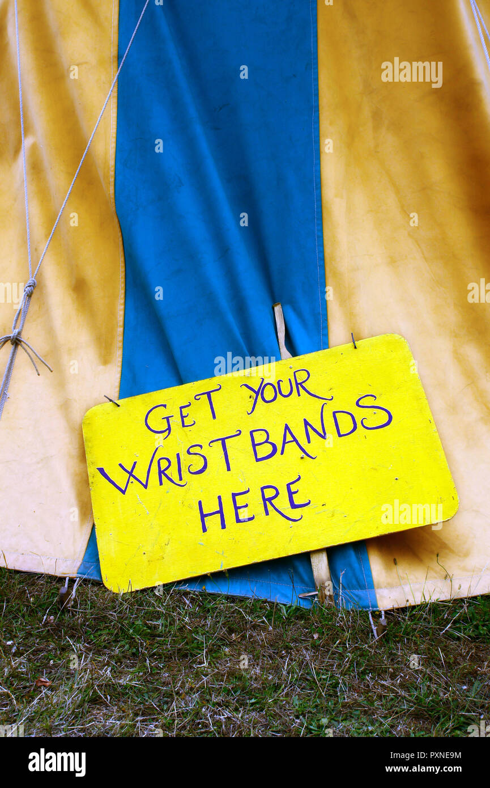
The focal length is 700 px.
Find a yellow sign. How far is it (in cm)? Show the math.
Position in the image: (266, 464)
Opposite edges: (93, 504), (433, 422)
Size in pixels = √((433 − 93)² + (504 − 422)²) = 350 px
Real size ≈ 62.0 cm
Depth = focal length × real size ÷ size in pixels = 700 × 62.0 ÷ 350 = 124.0 cm
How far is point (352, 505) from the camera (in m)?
1.203
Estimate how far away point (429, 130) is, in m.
1.298
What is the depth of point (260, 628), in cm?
114.5
